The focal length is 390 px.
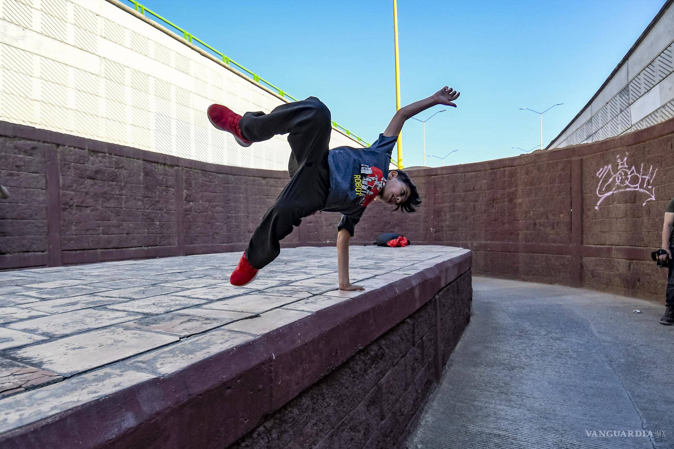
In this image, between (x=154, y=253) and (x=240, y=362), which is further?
(x=154, y=253)

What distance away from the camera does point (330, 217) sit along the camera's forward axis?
12.3m

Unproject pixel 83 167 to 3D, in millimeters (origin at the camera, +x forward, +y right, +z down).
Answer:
(6922, -4463, -998)

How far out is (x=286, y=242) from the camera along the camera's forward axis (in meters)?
11.9

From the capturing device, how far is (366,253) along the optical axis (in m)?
7.55

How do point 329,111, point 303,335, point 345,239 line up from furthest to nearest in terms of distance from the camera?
point 345,239 > point 329,111 > point 303,335

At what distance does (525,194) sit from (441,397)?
6.91 meters

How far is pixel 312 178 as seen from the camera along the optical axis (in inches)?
95.7

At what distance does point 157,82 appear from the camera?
1387 cm

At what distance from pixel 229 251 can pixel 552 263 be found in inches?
299

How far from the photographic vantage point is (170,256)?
8.57 metres

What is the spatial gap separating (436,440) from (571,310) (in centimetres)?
424

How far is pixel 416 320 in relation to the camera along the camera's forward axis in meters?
3.33

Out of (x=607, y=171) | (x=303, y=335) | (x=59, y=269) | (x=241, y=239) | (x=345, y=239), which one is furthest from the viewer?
(x=241, y=239)

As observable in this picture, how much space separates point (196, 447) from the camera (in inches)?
47.1

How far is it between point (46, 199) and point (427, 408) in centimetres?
658

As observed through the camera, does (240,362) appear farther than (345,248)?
No

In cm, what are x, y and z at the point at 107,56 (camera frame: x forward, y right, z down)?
(1200, -701, -515)

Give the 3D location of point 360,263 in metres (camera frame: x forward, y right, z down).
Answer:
(5.39, 0.32, 0.54)

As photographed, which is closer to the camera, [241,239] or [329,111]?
[329,111]

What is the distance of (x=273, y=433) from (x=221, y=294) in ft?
5.12

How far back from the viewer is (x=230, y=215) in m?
10.3

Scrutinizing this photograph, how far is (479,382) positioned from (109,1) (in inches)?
564
